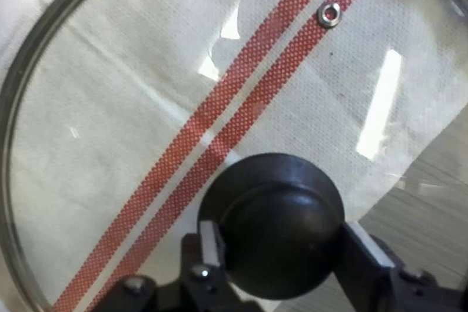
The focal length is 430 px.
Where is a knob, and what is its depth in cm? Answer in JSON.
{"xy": [282, 248], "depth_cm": 15.8}
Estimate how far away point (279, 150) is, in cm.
20.5
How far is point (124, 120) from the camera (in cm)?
20.2
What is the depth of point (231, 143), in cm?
20.4
